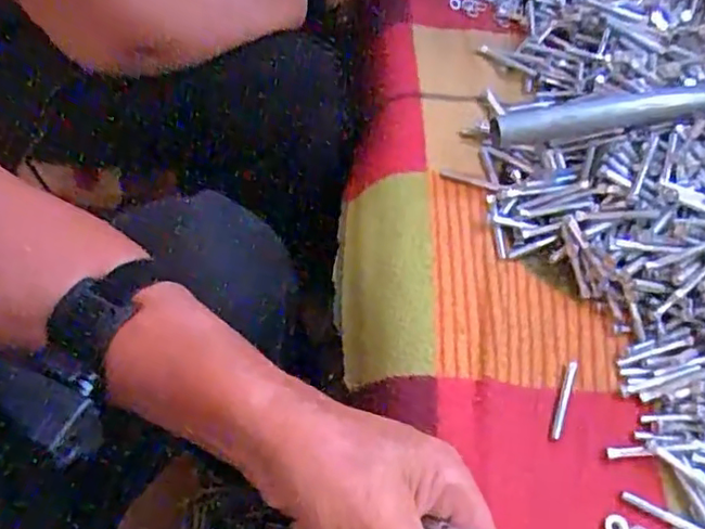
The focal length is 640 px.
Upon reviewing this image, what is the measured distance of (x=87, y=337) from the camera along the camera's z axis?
33.4 cm

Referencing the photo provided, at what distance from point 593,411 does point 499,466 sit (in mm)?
84

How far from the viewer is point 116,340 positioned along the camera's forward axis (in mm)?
329

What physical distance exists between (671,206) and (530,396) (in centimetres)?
17.5

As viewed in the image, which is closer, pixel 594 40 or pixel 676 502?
pixel 676 502

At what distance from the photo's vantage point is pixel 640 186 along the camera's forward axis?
0.484m

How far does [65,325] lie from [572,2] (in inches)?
20.68

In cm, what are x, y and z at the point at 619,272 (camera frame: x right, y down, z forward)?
(19.1, 0.6, 46.0)

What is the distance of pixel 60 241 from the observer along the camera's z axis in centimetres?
35.8

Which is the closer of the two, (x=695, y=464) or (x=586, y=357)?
(x=695, y=464)

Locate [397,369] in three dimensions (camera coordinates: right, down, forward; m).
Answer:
(0.031, 0.073, 0.447)

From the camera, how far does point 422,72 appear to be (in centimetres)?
59.5

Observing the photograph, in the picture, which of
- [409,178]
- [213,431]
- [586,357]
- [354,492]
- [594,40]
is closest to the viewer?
[354,492]

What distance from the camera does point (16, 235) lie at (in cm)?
35.2

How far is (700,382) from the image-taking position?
1.432ft

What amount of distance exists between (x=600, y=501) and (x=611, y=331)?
0.123 meters

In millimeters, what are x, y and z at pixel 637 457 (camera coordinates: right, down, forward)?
(187, 127, 422)

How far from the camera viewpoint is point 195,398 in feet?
1.044

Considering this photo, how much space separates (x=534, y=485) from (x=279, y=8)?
1.368 ft

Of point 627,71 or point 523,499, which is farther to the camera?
point 627,71

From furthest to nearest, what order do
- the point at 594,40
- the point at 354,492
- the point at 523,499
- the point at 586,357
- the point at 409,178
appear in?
the point at 594,40 → the point at 409,178 → the point at 586,357 → the point at 523,499 → the point at 354,492

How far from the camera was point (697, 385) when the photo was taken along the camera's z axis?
437mm

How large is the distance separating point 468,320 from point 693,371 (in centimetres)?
15.7
